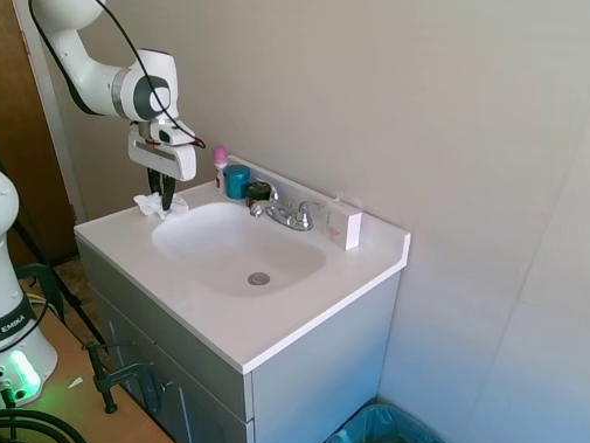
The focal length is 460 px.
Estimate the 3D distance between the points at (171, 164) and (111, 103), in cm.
17.5
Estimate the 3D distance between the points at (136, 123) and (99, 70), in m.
0.186
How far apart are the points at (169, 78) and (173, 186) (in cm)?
23.6
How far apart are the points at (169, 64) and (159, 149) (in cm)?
17.8
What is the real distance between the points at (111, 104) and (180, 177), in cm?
19.6
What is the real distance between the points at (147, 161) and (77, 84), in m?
0.224
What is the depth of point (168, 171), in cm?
103.1
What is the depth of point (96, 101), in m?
0.889
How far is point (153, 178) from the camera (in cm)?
109.1
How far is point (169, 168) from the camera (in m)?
1.026
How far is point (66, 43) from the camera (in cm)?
80.1
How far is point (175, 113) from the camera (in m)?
1.003
